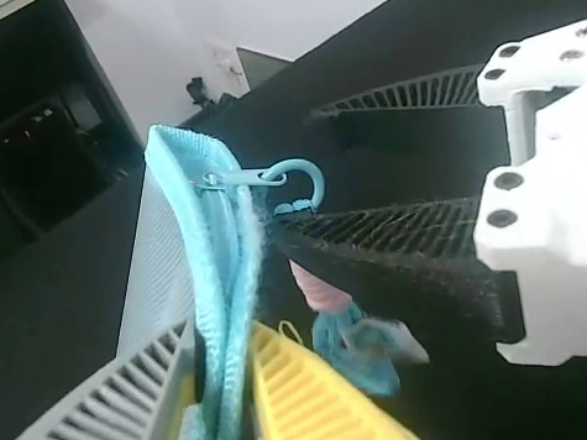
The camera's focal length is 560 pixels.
camera depth of the surface at (x=45, y=267) - 47.8 centimetres
nearest to cam (the surface at (x=76, y=436)|the surface at (x=492, y=424)) - the surface at (x=76, y=436)
the surface at (x=576, y=5) depth (from camera) - 50.4 centimetres
